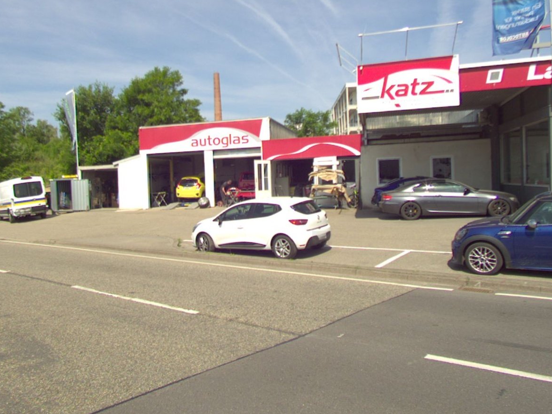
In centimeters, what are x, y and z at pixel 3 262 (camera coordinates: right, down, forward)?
(-760, 153, 1251)

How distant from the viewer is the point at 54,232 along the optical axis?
21.8 metres

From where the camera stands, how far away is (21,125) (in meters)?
44.4

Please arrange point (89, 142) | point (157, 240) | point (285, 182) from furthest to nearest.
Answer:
point (89, 142) → point (285, 182) → point (157, 240)

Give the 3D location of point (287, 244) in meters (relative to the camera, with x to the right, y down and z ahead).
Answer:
(0.26, 0.85, 11.29)

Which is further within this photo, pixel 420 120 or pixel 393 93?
pixel 420 120

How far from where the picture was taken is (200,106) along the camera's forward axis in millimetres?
38931

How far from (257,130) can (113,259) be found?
14640 millimetres

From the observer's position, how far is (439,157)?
856 inches

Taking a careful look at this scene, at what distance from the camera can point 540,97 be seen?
618 inches

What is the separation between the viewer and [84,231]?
21.4 m

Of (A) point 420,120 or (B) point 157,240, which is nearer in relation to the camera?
(B) point 157,240

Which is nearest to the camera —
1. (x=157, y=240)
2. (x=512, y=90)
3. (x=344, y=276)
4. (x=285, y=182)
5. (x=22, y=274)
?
(x=344, y=276)

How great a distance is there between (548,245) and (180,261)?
8067 mm

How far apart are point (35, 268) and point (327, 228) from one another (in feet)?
24.4

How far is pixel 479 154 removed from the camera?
21402 mm

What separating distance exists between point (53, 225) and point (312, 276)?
785 inches

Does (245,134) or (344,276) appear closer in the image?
(344,276)

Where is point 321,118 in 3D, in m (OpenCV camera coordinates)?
(3.74, -7.16, 39.61)

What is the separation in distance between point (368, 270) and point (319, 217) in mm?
2457

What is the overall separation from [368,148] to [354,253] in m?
12.4

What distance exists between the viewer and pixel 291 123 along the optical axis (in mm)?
38878

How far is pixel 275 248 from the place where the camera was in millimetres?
11479
